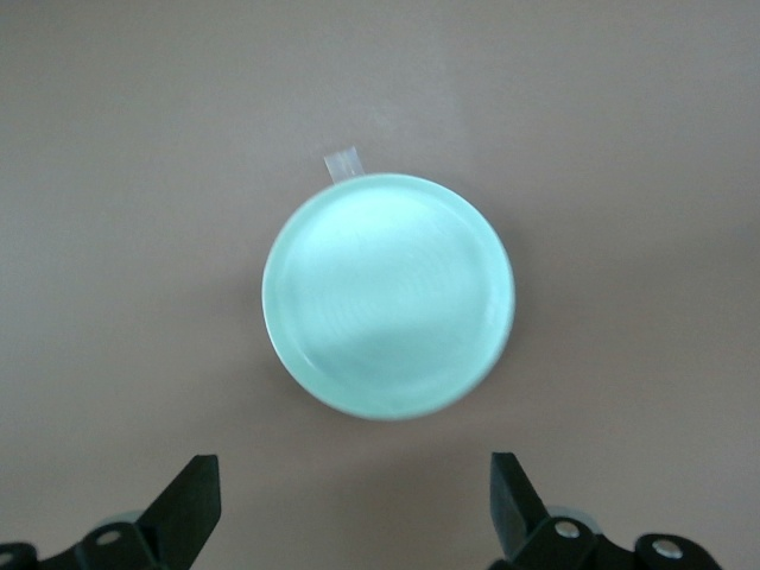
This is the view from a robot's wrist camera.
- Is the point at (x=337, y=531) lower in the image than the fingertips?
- Yes.
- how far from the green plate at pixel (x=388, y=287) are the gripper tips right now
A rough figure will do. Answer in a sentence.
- I'd put it at 0.19 metres.
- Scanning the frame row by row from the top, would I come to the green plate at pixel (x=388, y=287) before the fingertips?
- Yes.
